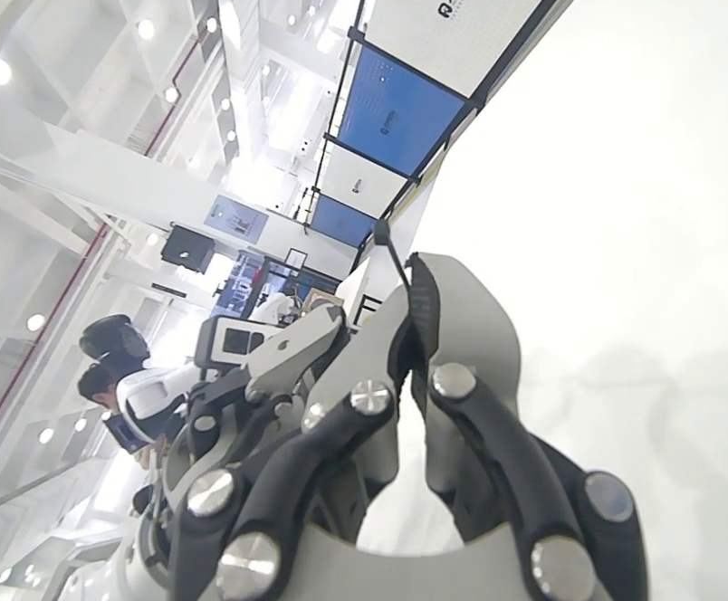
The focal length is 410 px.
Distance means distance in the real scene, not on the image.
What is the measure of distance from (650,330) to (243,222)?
3768 millimetres

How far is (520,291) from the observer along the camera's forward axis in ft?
0.914

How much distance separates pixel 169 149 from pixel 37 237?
1409mm

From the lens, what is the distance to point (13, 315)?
4496 mm

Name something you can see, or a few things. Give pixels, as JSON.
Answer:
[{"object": "zip tie", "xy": [392, 252]}]

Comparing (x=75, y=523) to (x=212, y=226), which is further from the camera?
(x=75, y=523)

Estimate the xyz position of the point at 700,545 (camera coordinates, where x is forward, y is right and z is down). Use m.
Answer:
(0.112, 0.106, 0.077)

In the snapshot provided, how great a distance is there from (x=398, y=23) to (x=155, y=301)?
13.063ft

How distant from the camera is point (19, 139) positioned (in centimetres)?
339.8

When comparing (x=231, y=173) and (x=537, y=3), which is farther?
(x=231, y=173)

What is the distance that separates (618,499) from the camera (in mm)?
63

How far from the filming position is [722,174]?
14.2 cm

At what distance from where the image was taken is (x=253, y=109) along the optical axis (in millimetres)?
5053

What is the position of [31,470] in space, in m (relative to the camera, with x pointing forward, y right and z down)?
(5.051, -3.339, 1.742)

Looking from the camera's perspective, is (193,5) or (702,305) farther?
(193,5)

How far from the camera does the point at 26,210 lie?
3.955 m

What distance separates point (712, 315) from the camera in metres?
0.130

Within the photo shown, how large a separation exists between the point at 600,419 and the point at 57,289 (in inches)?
215.49
